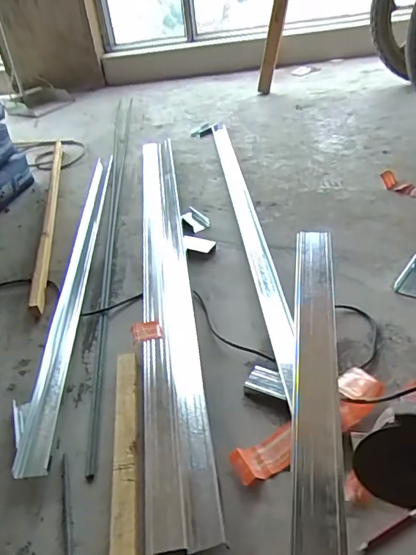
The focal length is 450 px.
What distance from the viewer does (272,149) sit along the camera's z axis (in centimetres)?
149.6

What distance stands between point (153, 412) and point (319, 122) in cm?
133.2

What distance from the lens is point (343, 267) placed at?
3.082 ft

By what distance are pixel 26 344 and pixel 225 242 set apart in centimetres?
49.6

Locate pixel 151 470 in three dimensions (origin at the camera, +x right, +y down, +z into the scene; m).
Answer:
(-0.078, 0.264, 0.599)

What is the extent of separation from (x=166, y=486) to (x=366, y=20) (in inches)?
101.99

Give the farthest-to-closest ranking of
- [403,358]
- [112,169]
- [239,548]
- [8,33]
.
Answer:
[8,33], [112,169], [403,358], [239,548]

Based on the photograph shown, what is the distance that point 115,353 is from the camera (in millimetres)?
811

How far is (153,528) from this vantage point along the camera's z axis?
1.743 feet

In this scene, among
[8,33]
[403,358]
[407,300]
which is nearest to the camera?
[403,358]

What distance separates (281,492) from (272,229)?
0.655m

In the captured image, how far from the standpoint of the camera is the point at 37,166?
156.7 cm

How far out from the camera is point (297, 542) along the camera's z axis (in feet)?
1.706

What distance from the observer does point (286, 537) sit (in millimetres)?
526

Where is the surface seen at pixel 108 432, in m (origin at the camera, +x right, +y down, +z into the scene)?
(-0.155, 0.242, 0.683)

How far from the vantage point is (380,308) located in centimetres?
83.0

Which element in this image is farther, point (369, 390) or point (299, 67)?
point (299, 67)

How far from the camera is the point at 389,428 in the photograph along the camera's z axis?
1.152ft

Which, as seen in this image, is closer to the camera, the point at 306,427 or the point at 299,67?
the point at 306,427

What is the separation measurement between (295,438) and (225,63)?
87.99 inches

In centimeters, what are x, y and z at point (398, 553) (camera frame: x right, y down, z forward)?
(21.7, 31.5, 49.8)

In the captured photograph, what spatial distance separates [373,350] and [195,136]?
3.700 feet

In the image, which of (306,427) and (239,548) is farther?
(306,427)
